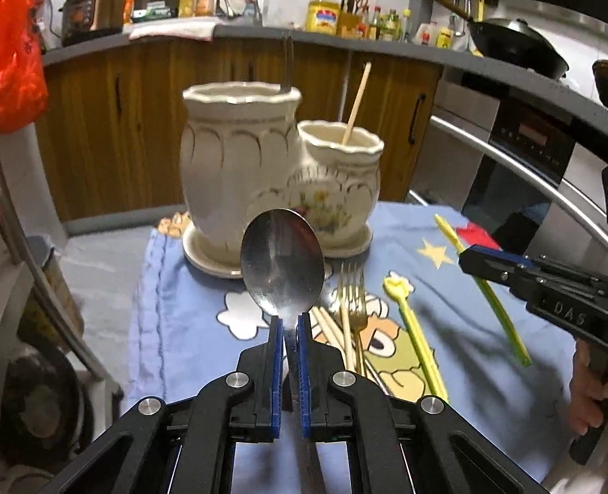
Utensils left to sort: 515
Input: Can you tell how far the cream holder at (273,167) is from the camera?
Output: 18.1 centimetres
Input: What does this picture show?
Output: A black gripper holds a metal spoon upright in a kitchen, in front of a cream ceramic utensil holder and other utensils on a blue patterned cloth.
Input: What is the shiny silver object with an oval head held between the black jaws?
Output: A metal spoon
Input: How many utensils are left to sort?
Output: There are 515 utensils left to sort.
